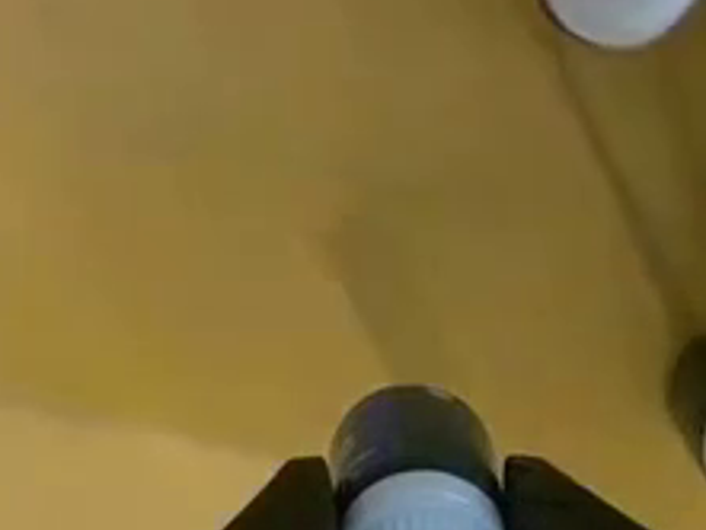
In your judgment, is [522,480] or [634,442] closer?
[522,480]

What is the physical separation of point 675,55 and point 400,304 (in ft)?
0.184

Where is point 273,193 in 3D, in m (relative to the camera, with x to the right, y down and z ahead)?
(-0.013, -0.011, 0.167)

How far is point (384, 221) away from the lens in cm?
16.6

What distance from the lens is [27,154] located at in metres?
0.168

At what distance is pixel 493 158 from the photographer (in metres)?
0.163

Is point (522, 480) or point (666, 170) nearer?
point (522, 480)

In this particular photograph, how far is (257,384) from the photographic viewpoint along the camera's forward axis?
17.4cm

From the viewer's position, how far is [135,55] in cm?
16.4

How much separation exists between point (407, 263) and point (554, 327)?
26mm

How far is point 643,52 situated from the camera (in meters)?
0.158

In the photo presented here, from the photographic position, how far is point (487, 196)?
0.164 metres

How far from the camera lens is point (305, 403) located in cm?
17.4

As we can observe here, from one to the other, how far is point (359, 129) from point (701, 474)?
0.262ft

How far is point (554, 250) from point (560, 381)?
0.071 feet

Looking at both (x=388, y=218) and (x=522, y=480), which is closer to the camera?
(x=522, y=480)

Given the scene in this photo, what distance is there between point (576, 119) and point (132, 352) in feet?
0.266

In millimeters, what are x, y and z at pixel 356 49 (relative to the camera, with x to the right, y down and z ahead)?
(0, -32, 161)

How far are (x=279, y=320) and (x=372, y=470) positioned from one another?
0.070 m

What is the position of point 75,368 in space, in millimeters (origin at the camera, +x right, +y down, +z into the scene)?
(-47, 18, 176)

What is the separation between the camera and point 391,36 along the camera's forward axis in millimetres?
160
